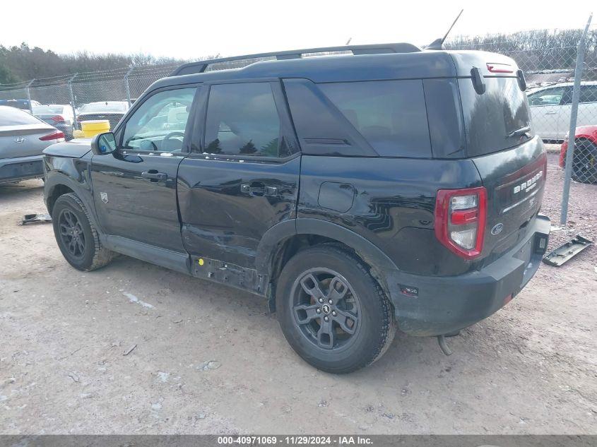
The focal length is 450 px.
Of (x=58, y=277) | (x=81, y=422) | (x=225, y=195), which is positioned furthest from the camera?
(x=58, y=277)

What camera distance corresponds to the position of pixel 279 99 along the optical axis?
3014 millimetres

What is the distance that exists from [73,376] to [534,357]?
3198 mm

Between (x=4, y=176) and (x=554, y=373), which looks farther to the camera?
(x=4, y=176)

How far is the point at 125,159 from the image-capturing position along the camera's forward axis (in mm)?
3992

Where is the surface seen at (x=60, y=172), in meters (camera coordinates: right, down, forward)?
(-2.48, -0.53, 4.65)

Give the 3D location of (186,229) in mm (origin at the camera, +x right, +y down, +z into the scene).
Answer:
(-902, 46, 3609)

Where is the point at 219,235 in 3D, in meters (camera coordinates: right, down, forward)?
(-0.60, 0.09, 3.40)

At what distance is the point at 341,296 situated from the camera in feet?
9.37

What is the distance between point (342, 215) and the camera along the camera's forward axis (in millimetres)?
2662

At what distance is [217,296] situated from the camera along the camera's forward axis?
4180 mm

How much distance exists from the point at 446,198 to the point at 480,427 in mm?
1321

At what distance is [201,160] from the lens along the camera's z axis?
342 centimetres

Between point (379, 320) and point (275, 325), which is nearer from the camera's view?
point (379, 320)

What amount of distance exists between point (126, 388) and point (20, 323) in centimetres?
152

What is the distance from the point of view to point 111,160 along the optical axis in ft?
13.5

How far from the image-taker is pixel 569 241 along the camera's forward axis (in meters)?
4.93

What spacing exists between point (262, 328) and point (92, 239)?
85.4 inches

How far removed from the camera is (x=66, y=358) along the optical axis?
328 cm

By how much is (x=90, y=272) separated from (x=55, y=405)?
87.7 inches

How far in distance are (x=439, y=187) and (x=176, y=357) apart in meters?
2.20

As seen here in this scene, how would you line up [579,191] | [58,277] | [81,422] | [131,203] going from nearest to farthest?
[81,422] → [131,203] → [58,277] → [579,191]

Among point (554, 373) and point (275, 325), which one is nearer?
point (554, 373)
